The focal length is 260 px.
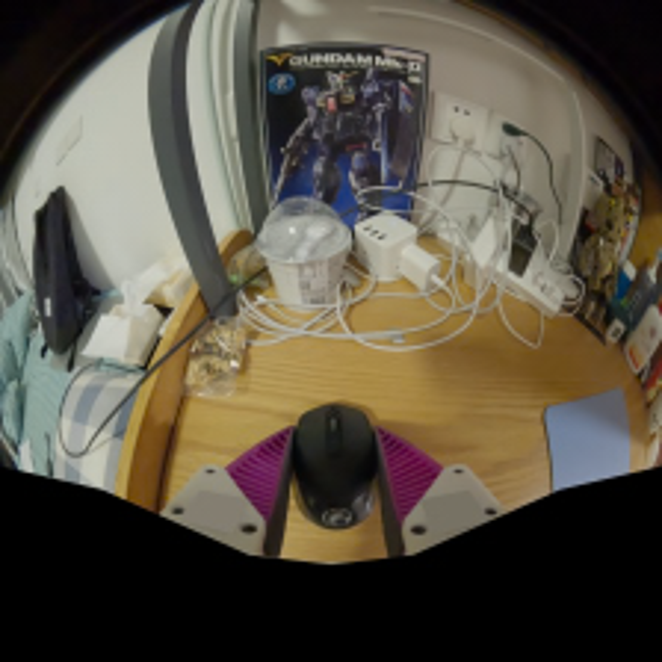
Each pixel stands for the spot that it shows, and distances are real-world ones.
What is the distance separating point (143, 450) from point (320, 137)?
1.203 ft

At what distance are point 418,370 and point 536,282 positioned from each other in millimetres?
233

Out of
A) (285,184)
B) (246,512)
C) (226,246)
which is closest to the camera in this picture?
(246,512)

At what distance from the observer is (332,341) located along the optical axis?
0.863ft

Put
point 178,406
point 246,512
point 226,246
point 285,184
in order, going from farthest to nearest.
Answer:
point 226,246
point 285,184
point 178,406
point 246,512

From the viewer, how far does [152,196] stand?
1.157 feet

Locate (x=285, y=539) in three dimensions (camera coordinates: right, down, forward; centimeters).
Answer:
(-3.6, 16.1, 14.6)

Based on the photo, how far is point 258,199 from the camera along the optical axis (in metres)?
0.333

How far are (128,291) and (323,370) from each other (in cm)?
44.4

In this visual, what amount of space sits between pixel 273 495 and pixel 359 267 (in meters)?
0.295

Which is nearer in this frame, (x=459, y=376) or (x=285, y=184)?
(x=459, y=376)

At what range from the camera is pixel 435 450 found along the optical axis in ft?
0.618

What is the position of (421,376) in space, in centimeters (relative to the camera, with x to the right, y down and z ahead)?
(8.5, 4.4, 23.4)

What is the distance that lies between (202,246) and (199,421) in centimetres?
16.2

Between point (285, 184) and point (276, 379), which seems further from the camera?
point (285, 184)

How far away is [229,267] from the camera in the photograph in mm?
307

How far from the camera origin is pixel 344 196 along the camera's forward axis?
0.984ft

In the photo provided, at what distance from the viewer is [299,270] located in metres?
0.232

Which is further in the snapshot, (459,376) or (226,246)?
(226,246)

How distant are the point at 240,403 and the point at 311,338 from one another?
0.319 ft

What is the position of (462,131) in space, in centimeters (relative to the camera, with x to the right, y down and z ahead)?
(18.8, -28.5, 24.6)

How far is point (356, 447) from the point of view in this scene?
0.134 m

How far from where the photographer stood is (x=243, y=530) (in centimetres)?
6.2
